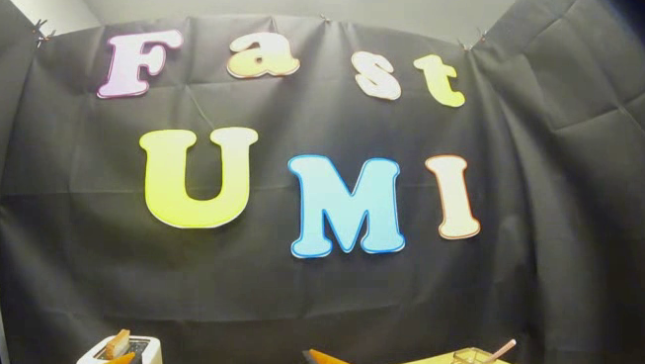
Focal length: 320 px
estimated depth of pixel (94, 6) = 61 inches.
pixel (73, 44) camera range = 33 inches.
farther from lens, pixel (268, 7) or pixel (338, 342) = Pixel (268, 7).
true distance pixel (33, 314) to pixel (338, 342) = 33 inches.
